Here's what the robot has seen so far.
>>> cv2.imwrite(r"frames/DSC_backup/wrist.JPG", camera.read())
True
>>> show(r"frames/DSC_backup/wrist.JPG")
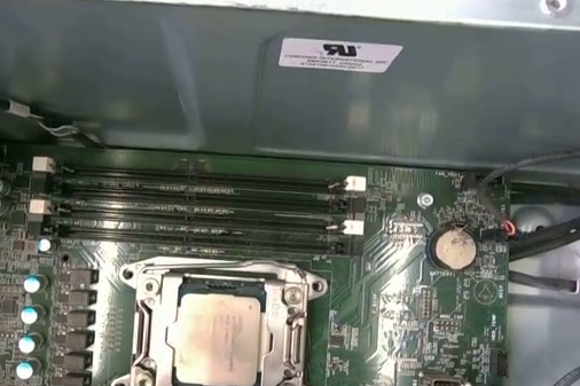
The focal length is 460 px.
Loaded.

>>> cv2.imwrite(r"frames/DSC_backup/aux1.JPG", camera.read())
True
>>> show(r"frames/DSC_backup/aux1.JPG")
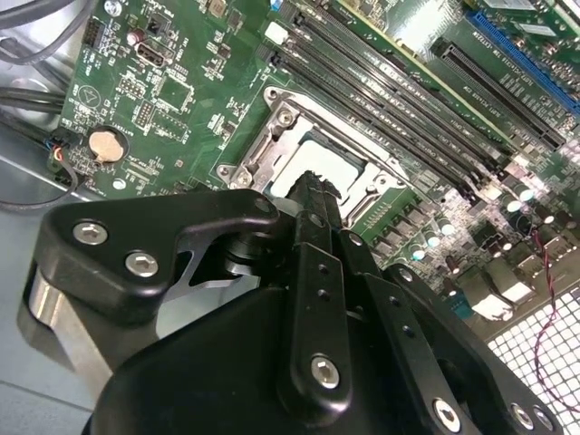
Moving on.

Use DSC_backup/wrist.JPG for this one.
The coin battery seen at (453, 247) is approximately 2.3 cm in width.
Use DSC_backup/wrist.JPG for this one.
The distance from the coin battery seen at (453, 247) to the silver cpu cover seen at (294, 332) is 8.8 cm.
